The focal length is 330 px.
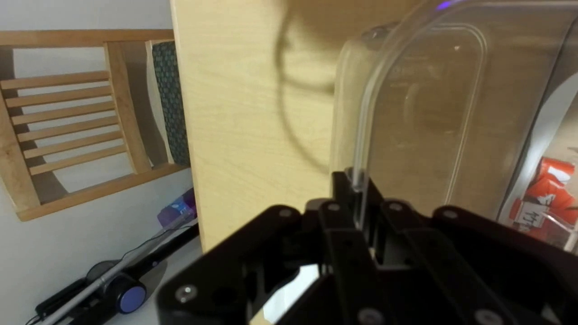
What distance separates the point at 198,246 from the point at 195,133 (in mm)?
945

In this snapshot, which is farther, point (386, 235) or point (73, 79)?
point (73, 79)

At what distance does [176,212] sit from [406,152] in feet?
3.79

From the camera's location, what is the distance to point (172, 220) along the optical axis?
1.24 meters

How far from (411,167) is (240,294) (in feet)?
0.64

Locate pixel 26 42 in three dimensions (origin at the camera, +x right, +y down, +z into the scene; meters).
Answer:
(-0.653, -0.299, 0.817)

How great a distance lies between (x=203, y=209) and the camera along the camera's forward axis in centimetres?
55.9

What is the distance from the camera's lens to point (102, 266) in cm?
108.9

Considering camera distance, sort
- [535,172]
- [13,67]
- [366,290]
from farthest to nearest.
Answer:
[13,67] > [535,172] > [366,290]

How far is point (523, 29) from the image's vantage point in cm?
20.9

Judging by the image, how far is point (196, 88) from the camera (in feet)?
1.58

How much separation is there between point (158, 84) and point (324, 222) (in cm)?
103.2

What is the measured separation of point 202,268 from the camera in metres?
0.09

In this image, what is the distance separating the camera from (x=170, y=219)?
4.104 feet

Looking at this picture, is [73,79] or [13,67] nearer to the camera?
[13,67]

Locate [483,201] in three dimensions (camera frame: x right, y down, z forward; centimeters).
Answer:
(14.5, 2.9, 25.0)

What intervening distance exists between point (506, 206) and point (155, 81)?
3.483ft

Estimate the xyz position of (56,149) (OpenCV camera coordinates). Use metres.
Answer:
(-0.656, -0.040, 0.924)

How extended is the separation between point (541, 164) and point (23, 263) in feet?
3.88

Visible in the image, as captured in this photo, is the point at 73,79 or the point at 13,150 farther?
the point at 73,79

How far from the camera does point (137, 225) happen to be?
3.916 ft

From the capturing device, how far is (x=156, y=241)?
118.4 centimetres

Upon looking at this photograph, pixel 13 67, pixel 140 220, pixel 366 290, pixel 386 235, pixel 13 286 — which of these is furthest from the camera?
pixel 140 220
